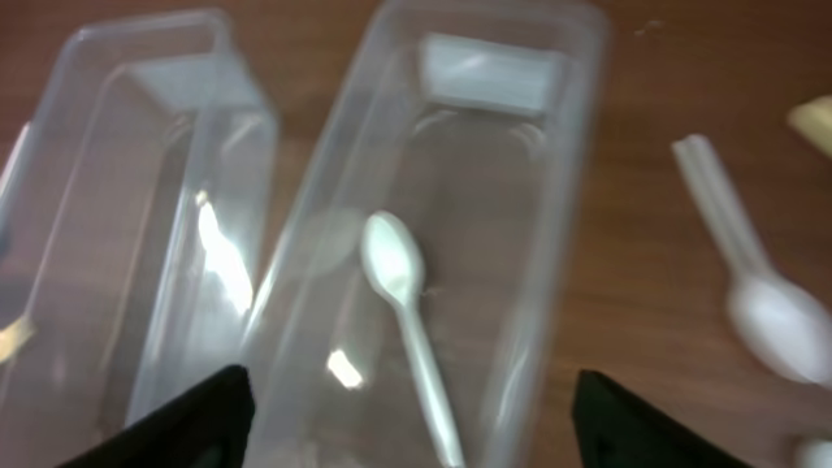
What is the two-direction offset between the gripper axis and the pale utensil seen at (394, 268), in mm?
left 13mm and down 70mm
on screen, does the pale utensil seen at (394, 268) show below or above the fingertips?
above
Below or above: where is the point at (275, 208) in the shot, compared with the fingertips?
above
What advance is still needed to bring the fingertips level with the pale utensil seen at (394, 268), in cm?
17.9cm
